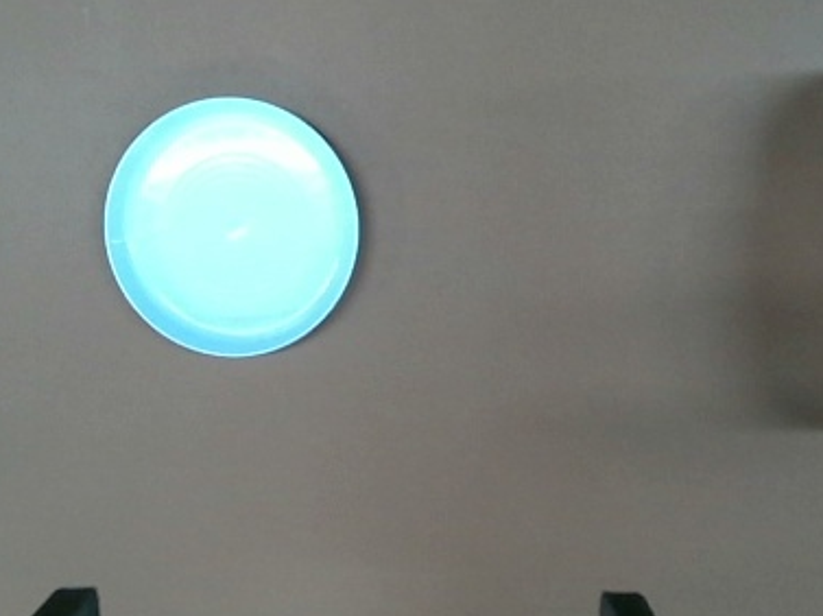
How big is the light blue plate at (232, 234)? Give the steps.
True size ≈ 18.4 cm
Edge pixels: (231, 99), (231, 354)
Size in the image = 354 - 99 = 255 px
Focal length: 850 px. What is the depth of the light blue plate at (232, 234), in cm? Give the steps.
Distance = focal length * true size / size in the image = 850 * 18.4 / 255 = 61.3 cm
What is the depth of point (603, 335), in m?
0.622
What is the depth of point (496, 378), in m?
0.630
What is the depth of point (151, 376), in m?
0.643
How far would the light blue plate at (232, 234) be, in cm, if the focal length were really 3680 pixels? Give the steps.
Distance = focal length * true size / size in the image = 3680 * 18.4 / 255 = 265.5 cm
